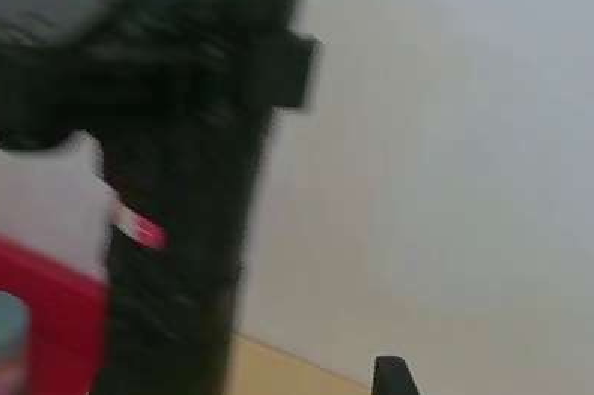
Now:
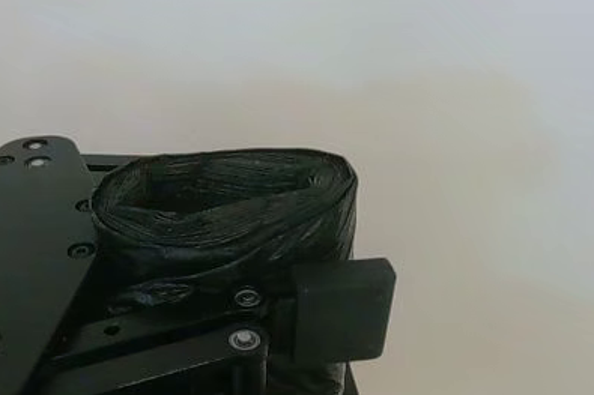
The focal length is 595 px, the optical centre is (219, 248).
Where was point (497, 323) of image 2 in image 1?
[418, 212]
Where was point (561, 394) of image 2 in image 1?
[464, 278]
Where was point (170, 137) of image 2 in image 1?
hidden
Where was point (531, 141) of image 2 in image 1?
[456, 49]
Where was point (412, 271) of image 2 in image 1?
[353, 162]
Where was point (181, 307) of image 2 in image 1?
[176, 35]
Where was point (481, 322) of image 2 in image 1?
[406, 211]
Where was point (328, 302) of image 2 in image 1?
[276, 50]
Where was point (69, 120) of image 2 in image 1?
hidden
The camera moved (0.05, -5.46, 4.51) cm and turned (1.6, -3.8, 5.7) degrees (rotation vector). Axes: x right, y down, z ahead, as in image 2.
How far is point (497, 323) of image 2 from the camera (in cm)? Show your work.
Same point in image 1: (418, 212)
Lens distortion: small
With the camera's turn undone = (418, 212) rotated by (-1.6, 3.8, -5.7) degrees = (459, 206)
Parallax in y = 206 - 323 = -117 px
Pixels from centre = 206 - 248 = -42 px
Depth = (focal length × move down - pixels from centre × move ahead) / parallax = (595 × (-5.46) - (-42) × 4.51) / (-117) = (-3248.7 - (-189.42)) / (-117) = -3059.28 / (-117) = 26.1 cm
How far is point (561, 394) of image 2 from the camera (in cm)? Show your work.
Same point in image 1: (464, 278)
Lens distortion: small
With the camera's turn undone = (464, 278) rotated by (-1.6, 3.8, -5.7) degrees = (514, 269)
Parallax in y = 269 - 394 = -125 px
Pixels from centre = 269 - 248 = 21 px
Depth = (focal length × move down - pixels from centre × move ahead) / parallax = (595 × (-5.46) - 21 × 4.51) / (-125) = (-3248.7 - 94.71) / (-125) = -3343.41 / (-125) = 26.7 cm
